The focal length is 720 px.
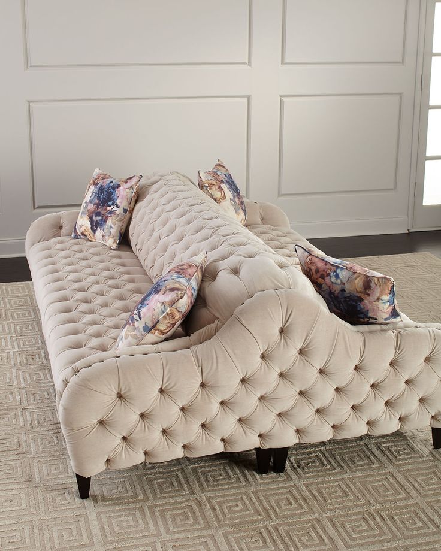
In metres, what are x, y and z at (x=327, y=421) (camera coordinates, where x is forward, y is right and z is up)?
(2.55, 0.38, -0.52)

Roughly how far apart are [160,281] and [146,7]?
9.95ft

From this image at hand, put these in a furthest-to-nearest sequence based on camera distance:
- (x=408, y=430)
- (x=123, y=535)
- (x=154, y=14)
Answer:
(x=154, y=14), (x=408, y=430), (x=123, y=535)

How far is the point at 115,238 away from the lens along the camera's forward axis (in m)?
3.87

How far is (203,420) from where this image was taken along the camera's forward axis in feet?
7.86

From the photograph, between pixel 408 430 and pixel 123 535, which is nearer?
pixel 123 535

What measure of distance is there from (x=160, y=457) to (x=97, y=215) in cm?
185

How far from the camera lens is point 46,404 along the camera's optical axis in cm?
310

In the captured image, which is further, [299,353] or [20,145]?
[20,145]

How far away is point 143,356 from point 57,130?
303 cm

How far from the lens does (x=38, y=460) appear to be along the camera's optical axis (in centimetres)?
269

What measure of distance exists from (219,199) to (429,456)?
1869 mm

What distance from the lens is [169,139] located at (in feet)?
16.9

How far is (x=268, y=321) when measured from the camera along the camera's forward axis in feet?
7.66

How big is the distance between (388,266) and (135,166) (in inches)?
75.2

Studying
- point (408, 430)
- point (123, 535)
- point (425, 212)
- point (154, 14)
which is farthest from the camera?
point (425, 212)

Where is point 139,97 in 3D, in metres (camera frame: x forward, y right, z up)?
(5.02, -0.56, 1.24)

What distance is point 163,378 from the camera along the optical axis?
2.31 m

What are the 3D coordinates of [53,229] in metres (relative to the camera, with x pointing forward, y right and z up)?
(4.13, -0.96, 0.26)

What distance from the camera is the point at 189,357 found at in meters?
2.34

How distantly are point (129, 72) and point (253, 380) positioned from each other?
3178 mm

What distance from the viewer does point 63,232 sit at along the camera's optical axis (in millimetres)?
4137
